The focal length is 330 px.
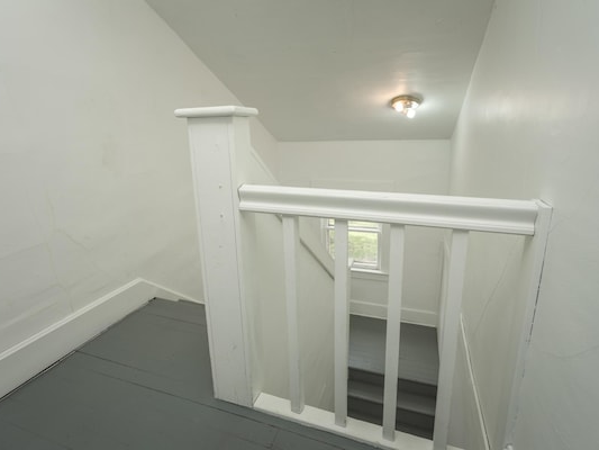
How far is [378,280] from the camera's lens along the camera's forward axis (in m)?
4.11

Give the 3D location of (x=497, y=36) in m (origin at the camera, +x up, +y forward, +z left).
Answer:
(0.78, 1.40, -0.82)

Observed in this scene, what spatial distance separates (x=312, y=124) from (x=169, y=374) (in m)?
2.62

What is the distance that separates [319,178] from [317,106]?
3.92ft

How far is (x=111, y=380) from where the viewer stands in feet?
3.88

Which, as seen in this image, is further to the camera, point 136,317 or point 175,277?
point 175,277

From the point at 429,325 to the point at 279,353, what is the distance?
121 inches

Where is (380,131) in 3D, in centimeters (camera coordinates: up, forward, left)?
(95, 334, -81)

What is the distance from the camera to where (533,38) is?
35.9 inches

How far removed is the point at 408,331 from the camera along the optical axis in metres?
3.88

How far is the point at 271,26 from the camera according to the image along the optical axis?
185 centimetres

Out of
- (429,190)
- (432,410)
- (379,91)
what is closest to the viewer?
(379,91)

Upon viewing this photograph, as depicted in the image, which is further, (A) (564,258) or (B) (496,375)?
(B) (496,375)

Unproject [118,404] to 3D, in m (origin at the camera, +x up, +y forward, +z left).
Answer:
(-0.61, 1.08, 0.62)

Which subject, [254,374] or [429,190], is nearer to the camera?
[254,374]

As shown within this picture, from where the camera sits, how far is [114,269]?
1.58 metres

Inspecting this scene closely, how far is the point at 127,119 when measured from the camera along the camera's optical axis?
165 cm

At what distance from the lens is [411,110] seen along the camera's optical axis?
8.18 ft

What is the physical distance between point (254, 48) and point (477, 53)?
1.29 m

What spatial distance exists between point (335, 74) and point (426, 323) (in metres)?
3.05

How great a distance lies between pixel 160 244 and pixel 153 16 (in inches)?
51.8

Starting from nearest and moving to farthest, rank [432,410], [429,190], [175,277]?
1. [175,277]
2. [432,410]
3. [429,190]

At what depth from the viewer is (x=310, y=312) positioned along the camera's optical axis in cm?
182
